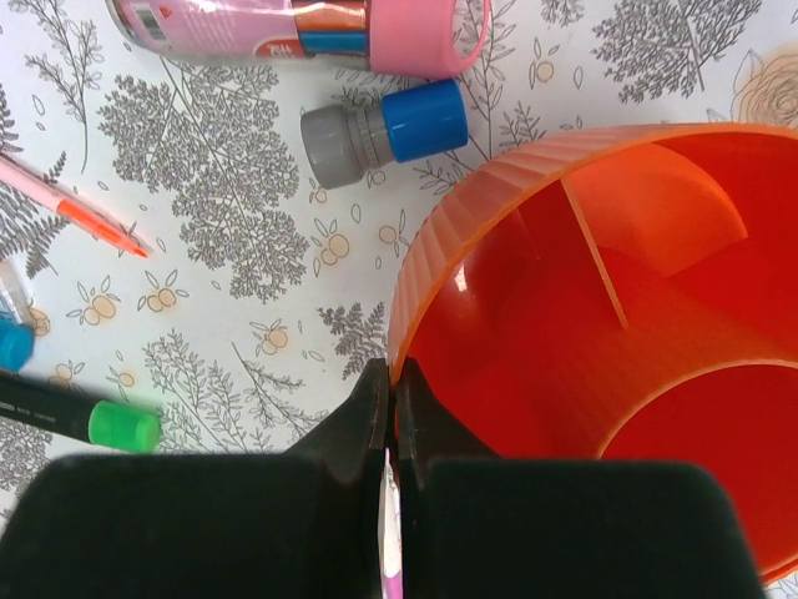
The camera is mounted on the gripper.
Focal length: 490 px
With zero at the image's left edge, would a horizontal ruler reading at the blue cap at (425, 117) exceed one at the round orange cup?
no
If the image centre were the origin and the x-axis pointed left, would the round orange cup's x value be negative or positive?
negative
